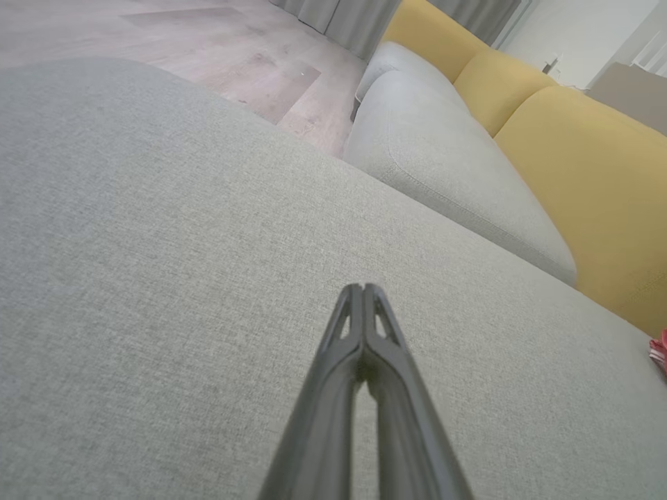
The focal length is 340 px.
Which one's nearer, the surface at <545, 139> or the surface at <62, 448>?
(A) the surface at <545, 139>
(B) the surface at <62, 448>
(B)

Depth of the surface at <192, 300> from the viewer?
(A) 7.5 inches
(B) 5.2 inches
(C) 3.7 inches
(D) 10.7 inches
(A)

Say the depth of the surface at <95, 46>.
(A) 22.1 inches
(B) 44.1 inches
(B)

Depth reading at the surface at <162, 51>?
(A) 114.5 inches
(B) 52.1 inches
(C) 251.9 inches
(B)

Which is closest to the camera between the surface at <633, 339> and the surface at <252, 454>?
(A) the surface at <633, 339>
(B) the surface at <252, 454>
(B)

